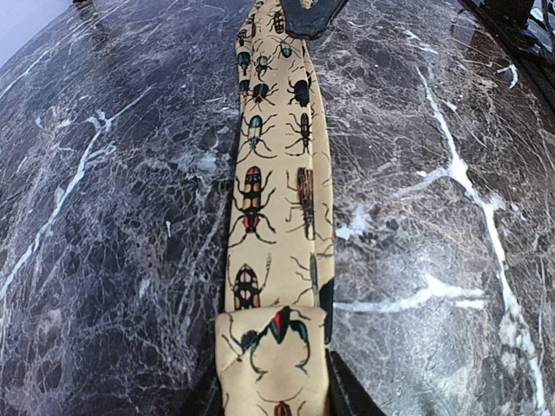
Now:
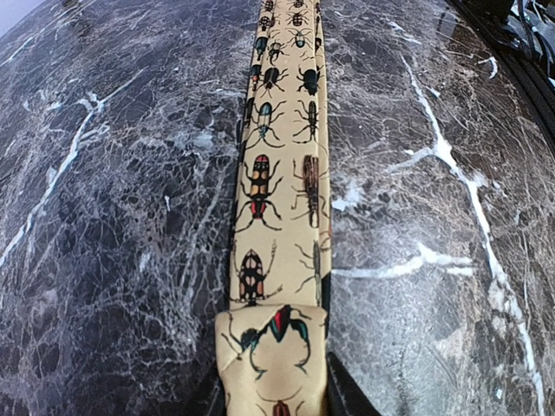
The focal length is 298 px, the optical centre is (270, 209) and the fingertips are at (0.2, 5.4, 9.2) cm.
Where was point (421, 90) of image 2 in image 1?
[436, 104]
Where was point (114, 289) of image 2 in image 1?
[114, 313]
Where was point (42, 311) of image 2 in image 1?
[46, 330]
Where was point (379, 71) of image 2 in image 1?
[392, 85]
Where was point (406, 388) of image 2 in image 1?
out of view
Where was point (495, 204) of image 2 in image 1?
[512, 228]
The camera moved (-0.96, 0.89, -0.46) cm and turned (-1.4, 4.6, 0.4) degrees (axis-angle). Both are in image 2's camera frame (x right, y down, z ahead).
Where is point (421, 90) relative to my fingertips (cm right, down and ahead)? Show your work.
Match in image 1: (436, 104)
Lens distortion: too large to triangulate
Depth by eye ≈ 17.4 cm
Right of the camera ≈ 10.3 cm
Down from the camera ≈ -8.1 cm
From the fingertips = (right, down, depth) − fingertips = (10.3, -8.1, 17.4) − (0.2, 5.4, 9.2) = (10.1, -13.5, 8.2) cm
Between the fingers? no
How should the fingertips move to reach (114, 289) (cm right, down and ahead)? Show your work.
Match in image 1: (114, 313)
Lens distortion: too large to triangulate
Depth by eye ≈ 11.1 cm
Right of the camera ≈ -6.6 cm
Down from the camera ≈ 3.4 cm
From the fingertips = (right, down, depth) − fingertips = (-6.6, 3.4, 11.1) − (0.2, 5.4, 9.2) = (-6.8, -2.0, 1.9) cm
Between the fingers? no
